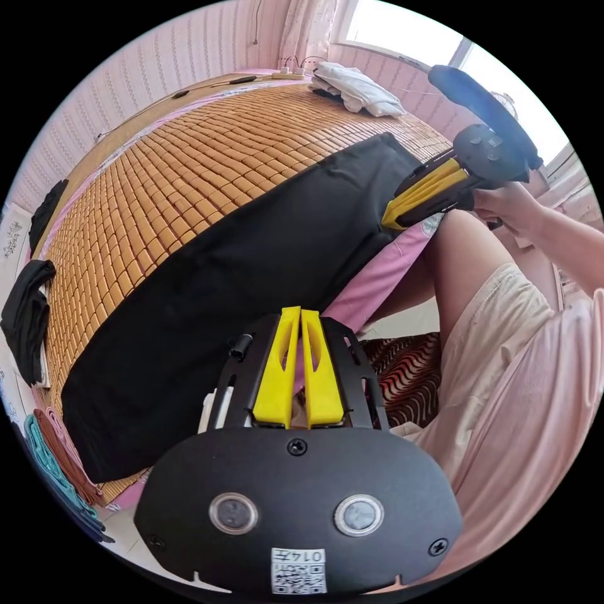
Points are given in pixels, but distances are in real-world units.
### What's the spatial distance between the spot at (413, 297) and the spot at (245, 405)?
~60.9 cm

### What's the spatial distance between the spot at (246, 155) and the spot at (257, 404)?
~43.5 cm

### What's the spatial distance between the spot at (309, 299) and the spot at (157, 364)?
~22.6 cm

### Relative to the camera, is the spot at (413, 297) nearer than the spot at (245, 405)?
no

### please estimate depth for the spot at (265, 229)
~23.0 cm

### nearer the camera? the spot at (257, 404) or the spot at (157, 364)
the spot at (257, 404)

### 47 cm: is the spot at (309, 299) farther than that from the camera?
no

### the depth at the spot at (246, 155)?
~28.1 cm

